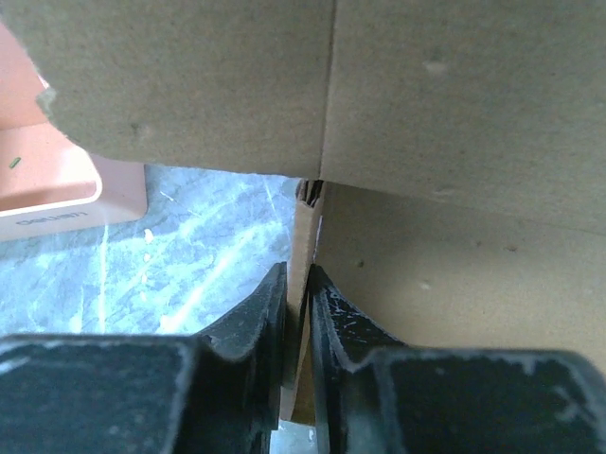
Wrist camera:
Give me the depth of the spot at [502, 249]. Give it in mm. -> 161
Need depth of the spot at [65, 219] from the camera. Give it in mm. -> 170
Taking depth into account, what's the distance between the spot at [148, 326] and the spot at [502, 249] in mm? -> 169
Compare the spot at [115, 267] with the spot at [418, 149]: which one is closer to the camera? -> spot at [418, 149]
Would you say the spot at [36, 328] or the spot at [80, 118] is farther from the camera? -> spot at [36, 328]
Estimate the distance from the camera to the spot at [148, 326]. Give it in mm. -> 182
